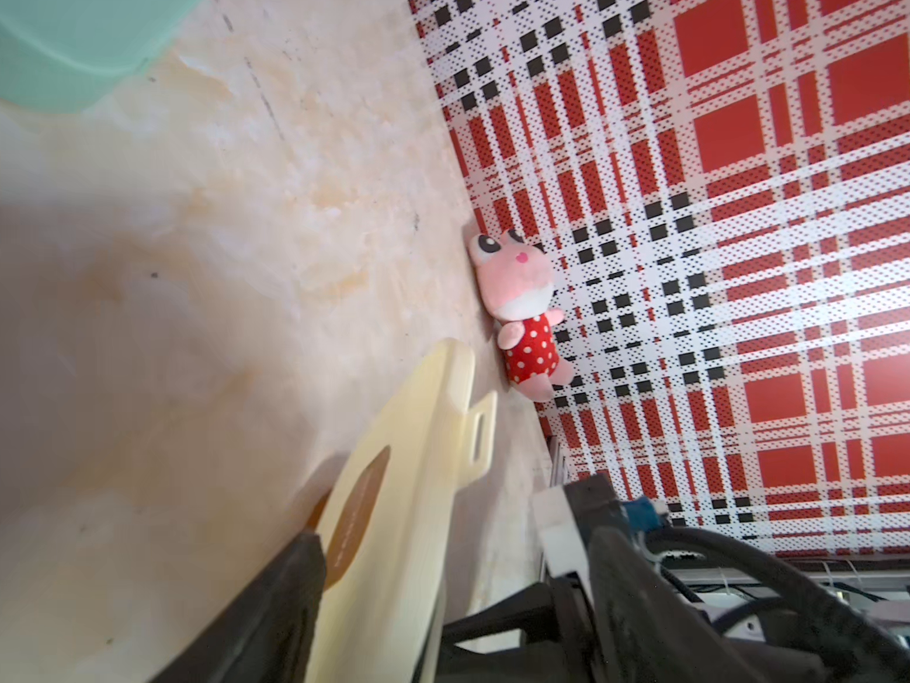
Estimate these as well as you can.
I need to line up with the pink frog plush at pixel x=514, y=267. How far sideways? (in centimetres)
right 6.8 cm

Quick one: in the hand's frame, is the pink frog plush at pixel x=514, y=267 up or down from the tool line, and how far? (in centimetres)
down 5.7 cm

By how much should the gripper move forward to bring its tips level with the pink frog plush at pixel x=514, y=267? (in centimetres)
36.9 cm

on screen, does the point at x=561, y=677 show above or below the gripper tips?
below

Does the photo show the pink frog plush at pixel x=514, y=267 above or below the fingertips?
above

